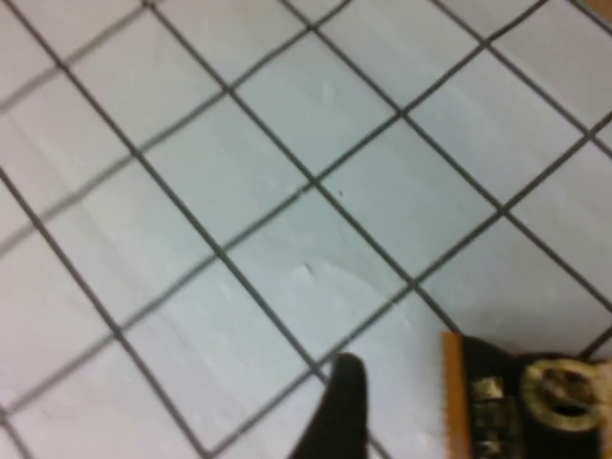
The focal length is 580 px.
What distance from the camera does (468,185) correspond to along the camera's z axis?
7.64 inches

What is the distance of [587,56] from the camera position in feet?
0.682

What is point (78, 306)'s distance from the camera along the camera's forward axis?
0.184 meters

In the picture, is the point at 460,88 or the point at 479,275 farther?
the point at 460,88

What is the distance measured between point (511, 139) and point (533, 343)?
0.070 meters

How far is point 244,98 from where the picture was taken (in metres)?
0.208

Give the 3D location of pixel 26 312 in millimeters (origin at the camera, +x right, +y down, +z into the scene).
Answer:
(-87, 22, 184)

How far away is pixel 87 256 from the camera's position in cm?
19.0

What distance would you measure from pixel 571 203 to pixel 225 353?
0.398 ft

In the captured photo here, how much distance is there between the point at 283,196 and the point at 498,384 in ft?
0.291

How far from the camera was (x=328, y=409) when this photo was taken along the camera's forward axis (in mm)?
91

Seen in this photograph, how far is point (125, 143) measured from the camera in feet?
0.668

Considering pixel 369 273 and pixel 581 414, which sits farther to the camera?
pixel 369 273

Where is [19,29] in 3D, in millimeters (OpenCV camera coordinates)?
(-108, -81, 221)

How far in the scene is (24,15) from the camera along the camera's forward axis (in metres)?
0.223

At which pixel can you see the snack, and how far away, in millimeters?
(512,403), 154 millimeters

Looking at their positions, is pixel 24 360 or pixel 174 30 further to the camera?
pixel 174 30

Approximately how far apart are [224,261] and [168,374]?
39 mm
